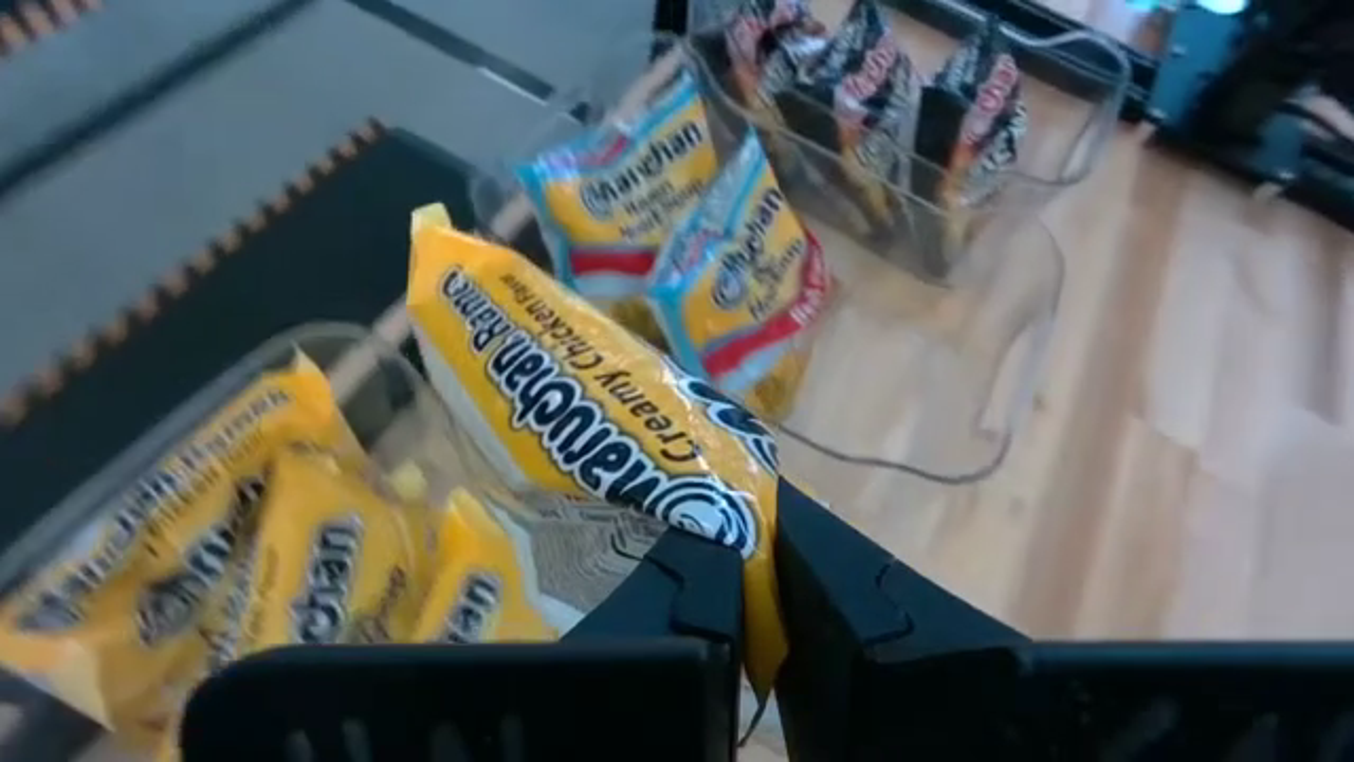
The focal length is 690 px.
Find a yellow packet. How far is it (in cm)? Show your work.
Position in the image: (595, 424)
Edges: (563, 494), (671, 364)
Span in pixels = √((671 − 563)² + (494 − 364)²) = 169 px
Real span ≈ 2.5 cm
Depth = focal length × real span ÷ span in pixels = 690 × 2.5 ÷ 169 = 10.2 cm
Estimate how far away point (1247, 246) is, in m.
0.53
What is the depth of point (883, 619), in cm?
6.2
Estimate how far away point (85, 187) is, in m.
1.16
